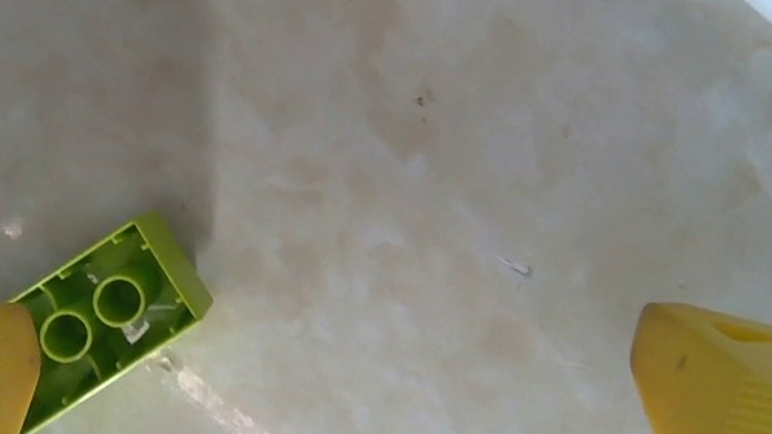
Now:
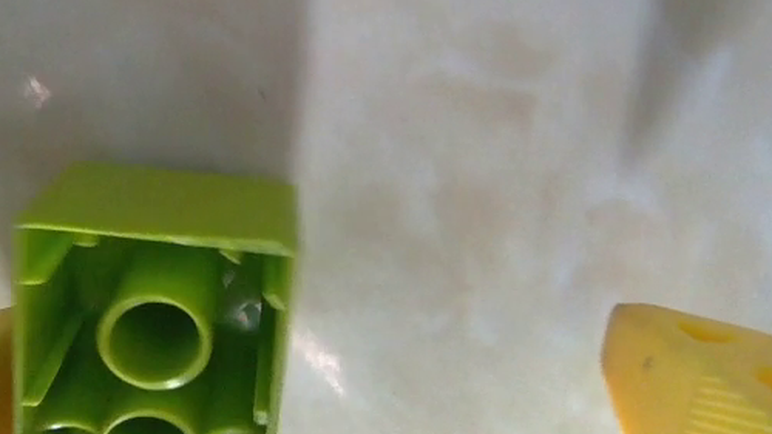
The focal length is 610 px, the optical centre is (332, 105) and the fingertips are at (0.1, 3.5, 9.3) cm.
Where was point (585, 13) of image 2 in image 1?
[339, 146]
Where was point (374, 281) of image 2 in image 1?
[255, 306]
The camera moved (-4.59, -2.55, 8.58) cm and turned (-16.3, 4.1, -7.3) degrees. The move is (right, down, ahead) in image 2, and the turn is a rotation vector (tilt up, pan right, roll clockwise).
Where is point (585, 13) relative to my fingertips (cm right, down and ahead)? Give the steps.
In image 1: (339, 146)
Lens distortion: small
Without the rotation = (339, 146) rotated by (16.3, -4.1, 7.3) degrees = (301, -32)
Parallax in x = 301 - 585 = -284 px
Pixels from centre = 301 - 332 = -31 px
Depth = (focal length · move right - pixels from centre · move ahead) / parallax = (610 · (-4.59) - (-31) · 8.58) / (-284) = (-2799.9 - (-265.98)) / (-284) = -2533.92 / (-284) = 8.9 cm
Right of the camera = (x - centre x) · depth / focal length = (585 - 332) · 8.9 / 610 = 3.7 cm
Down from the camera = (y - centre y) · depth / focal length = (13 - 105) · 8.9 / 610 = -1.3 cm
Offset = (right, down, depth) - fingertips = (3.7, -1.3, 8.9) - (0.1, 3.5, 9.3) = (3.6, -4.8, -0.4) cm
Between the fingers? no
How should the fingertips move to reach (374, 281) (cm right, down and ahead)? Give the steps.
In image 1: (255, 306)
Lens distortion: small
Without the rotation = (255, 306) rotated by (16.3, -4.1, 7.3) degrees = (201, 114)
Parallax in x = 201 - 374 = -173 px
Pixels from centre = 201 - 332 = -131 px
Depth = (focal length · move right - pixels from centre · move ahead) / parallax = (610 · (-4.59) - (-131) · 8.58) / (-173) = (-2799.9 - (-1123.98)) / (-173) = -1675.92 / (-173) = 9.7 cm
Right of the camera = (x - centre x) · depth / focal length = (374 - 332) · 9.7 / 610 = 0.7 cm
Down from the camera = (y - centre y) · depth / focal length = (281 - 105) · 9.7 / 610 = 2.8 cm
Offset = (right, down, depth) - fingertips = (0.7, 2.8, 9.7) - (0.1, 3.5, 9.3) = (0.6, -0.7, 0.4) cm
Between the fingers? maybe
